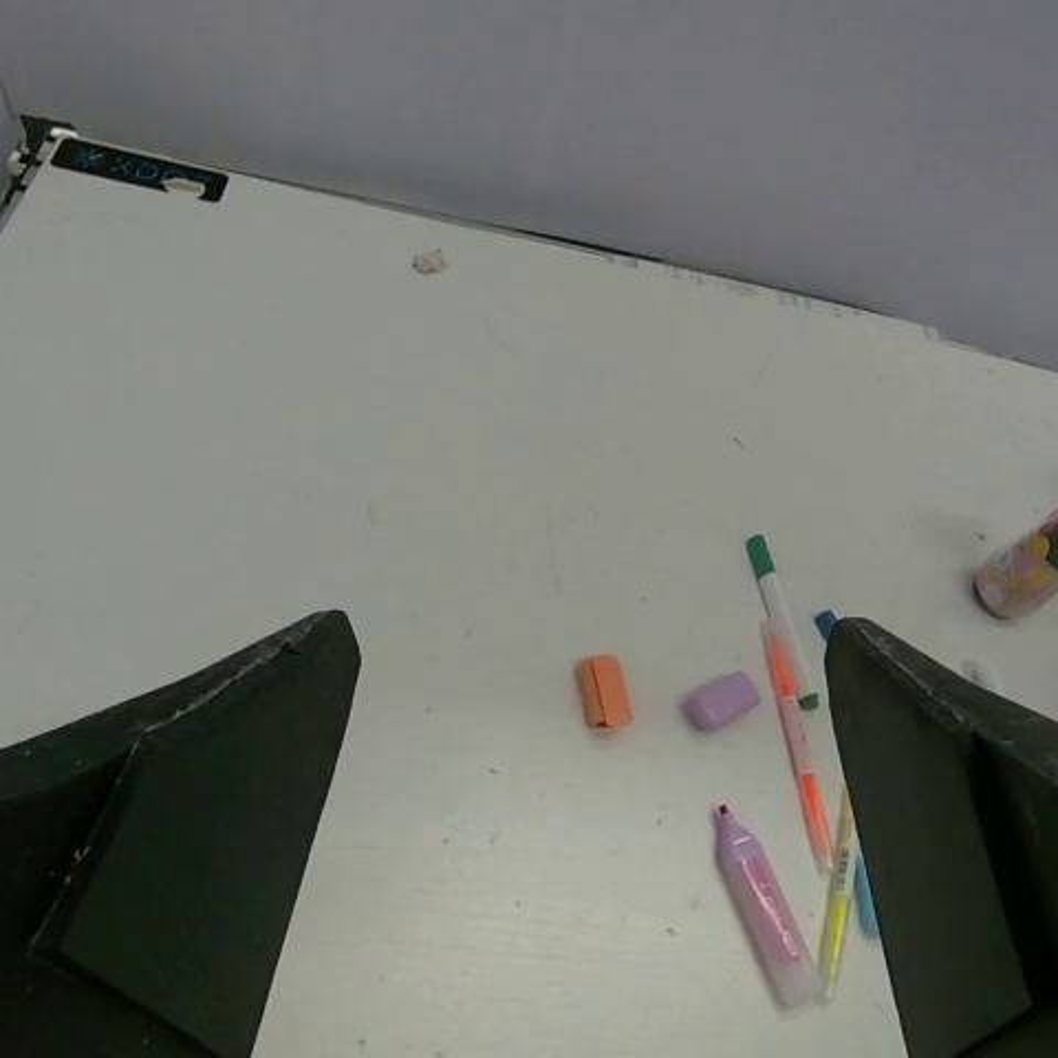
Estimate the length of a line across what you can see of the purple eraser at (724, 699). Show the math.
True size ≈ 4.4 cm
Opposite edges: (690, 720), (752, 682)
Size in the image = √((752 − 690)² + (720 − 682)²) = 73 px
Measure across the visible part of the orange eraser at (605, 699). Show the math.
True size ≈ 4.1 cm
Opposite edges: (597, 658), (611, 729)
Size in the image = √((611 − 597)² + (729 − 658)²) = 72 px
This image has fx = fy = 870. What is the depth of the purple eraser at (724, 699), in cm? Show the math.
Depth = focal length × true size ÷ size in the image = 870 × 4.4 ÷ 73 = 52.4 cm
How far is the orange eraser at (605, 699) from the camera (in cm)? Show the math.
Depth = focal length × true size ÷ size in the image = 870 × 4.1 ÷ 72 = 49.5 cm
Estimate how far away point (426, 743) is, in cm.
45.3
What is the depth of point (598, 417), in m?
0.61
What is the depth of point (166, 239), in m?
0.58
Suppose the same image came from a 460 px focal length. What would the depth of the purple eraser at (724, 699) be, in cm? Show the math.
Depth = focal length × true size ÷ size in the image = 460 × 4.4 ÷ 73 = 27.7 cm
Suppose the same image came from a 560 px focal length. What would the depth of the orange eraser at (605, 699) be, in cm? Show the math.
Depth = focal length × true size ÷ size in the image = 560 × 4.1 ÷ 72 = 31.9 cm
